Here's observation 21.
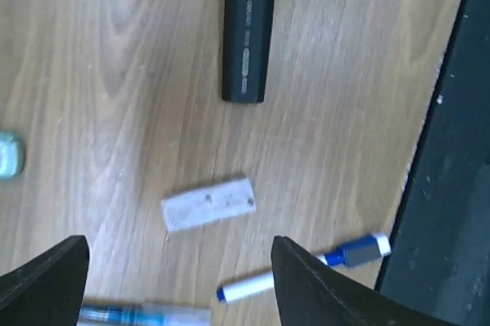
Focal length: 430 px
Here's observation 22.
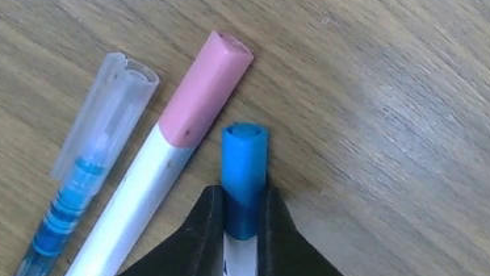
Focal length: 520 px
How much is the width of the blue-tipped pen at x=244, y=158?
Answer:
1.2 centimetres.
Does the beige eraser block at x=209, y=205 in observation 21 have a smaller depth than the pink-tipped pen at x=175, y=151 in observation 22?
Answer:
No.
